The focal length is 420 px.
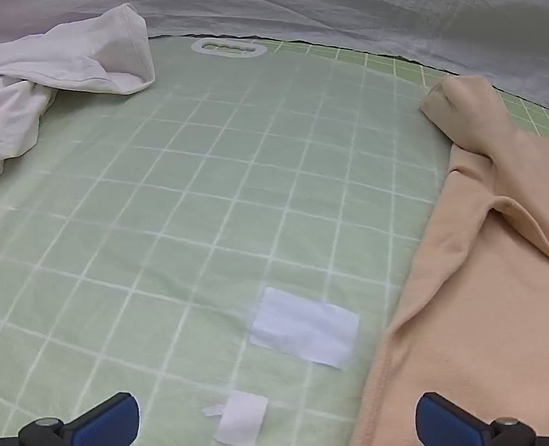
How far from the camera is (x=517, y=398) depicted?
0.201 metres

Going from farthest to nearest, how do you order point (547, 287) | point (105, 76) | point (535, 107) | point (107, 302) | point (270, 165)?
point (535, 107), point (105, 76), point (270, 165), point (547, 287), point (107, 302)

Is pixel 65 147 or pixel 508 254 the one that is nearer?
pixel 508 254

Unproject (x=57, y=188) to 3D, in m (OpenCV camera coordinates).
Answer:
(-0.178, -0.035, 0.316)

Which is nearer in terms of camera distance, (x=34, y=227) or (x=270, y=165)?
(x=34, y=227)

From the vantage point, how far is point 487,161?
33.7cm

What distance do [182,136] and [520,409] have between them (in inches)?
13.25

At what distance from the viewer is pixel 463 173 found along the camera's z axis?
1.107 feet

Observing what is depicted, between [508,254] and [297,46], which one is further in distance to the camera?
[297,46]

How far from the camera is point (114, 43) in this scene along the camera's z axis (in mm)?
411

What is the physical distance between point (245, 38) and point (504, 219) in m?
0.423

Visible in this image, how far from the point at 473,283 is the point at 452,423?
185mm

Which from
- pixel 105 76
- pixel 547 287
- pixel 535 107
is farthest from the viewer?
pixel 535 107

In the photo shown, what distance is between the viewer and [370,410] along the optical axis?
0.184 m

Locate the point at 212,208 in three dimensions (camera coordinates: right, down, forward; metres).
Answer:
(-0.045, -0.011, 0.304)

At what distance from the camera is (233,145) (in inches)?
14.22

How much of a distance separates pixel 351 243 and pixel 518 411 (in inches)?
6.13

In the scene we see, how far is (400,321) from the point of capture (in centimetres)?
21.6

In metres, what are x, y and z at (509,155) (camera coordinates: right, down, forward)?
(0.199, -0.065, 0.318)

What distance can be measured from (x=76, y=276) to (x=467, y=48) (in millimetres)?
577

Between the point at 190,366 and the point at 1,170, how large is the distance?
27.2 cm

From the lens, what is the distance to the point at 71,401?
19.4 centimetres

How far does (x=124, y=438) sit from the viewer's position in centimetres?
11.1
